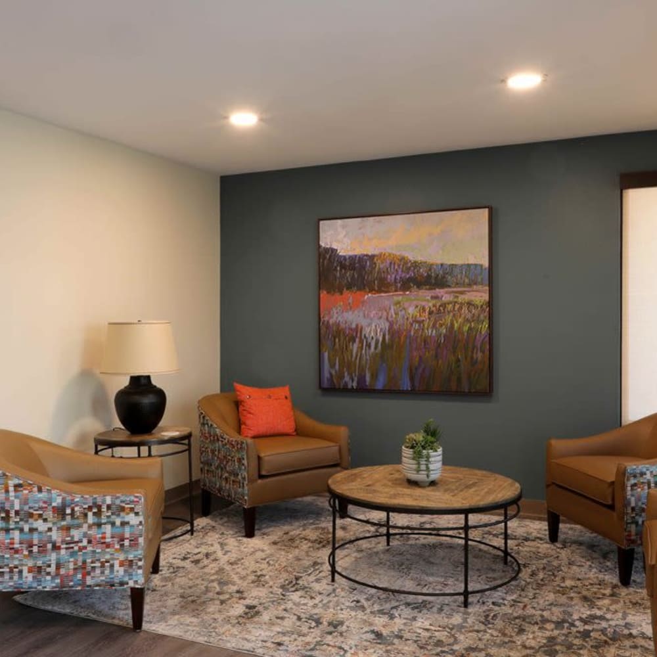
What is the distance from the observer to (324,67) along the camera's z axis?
3.43m

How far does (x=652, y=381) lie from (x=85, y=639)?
11.9 ft

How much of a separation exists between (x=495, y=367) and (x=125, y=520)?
9.56 feet

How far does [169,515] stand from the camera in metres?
4.95

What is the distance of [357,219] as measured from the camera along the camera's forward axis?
18.0 ft

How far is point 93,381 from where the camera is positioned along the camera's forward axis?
4691mm

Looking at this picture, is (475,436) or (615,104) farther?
(475,436)

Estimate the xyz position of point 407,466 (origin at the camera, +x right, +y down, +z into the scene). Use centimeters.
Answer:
(40, 70, 368)

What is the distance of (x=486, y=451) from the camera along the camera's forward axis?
5109 mm

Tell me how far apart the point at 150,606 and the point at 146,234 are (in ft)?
8.88

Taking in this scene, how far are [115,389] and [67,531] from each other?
6.45 ft

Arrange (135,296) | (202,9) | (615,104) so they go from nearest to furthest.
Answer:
(202,9)
(615,104)
(135,296)

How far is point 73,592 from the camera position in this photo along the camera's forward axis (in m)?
3.52

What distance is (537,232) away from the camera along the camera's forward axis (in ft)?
16.3

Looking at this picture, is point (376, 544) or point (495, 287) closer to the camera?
point (376, 544)

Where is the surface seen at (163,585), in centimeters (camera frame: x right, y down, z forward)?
(-83, 129, 363)

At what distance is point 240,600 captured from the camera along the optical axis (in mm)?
3434

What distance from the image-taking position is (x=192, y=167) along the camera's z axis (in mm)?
5617

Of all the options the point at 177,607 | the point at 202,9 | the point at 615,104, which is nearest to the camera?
the point at 202,9

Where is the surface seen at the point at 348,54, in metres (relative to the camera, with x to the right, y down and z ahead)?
(0.09, -1.23, 3.26)

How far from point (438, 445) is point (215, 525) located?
178 cm

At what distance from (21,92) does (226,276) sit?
2457 mm

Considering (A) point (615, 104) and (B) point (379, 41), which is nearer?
(B) point (379, 41)
